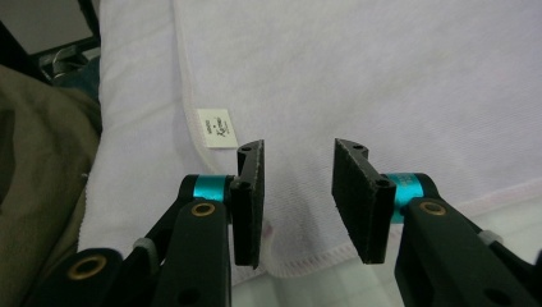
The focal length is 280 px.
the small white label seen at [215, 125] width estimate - 1.7 cm
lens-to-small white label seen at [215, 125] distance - 16.1 cm
